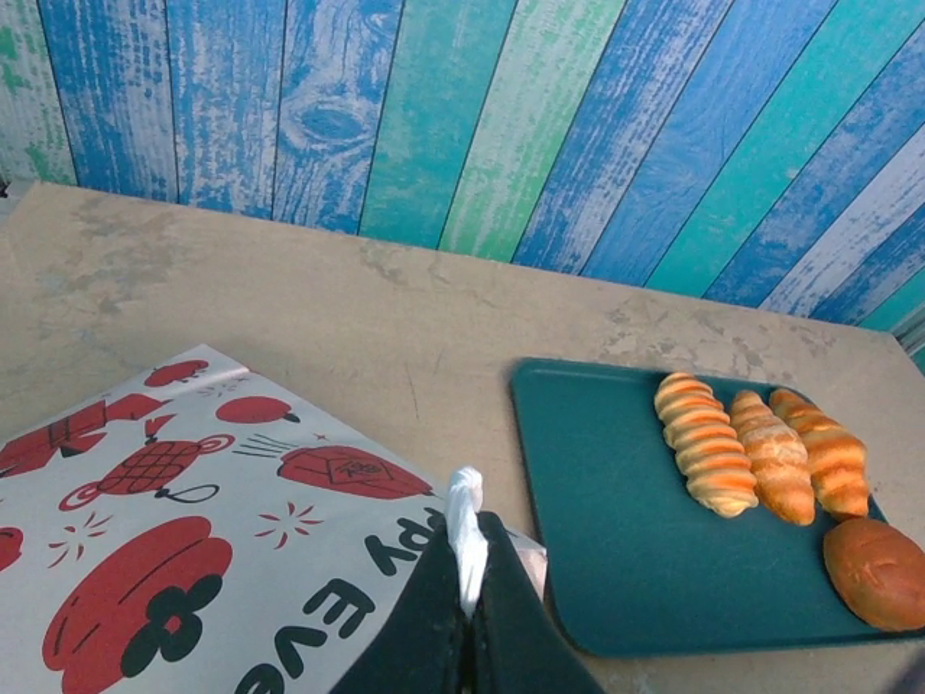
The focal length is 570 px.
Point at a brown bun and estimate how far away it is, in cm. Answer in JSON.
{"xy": [875, 567], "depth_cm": 47.1}
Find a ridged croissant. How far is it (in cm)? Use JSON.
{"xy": [711, 459], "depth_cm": 50.1}
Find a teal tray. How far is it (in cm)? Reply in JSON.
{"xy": [654, 577], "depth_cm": 45.2}
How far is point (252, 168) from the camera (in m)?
0.58
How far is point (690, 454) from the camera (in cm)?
51.5
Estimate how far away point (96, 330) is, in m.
0.46
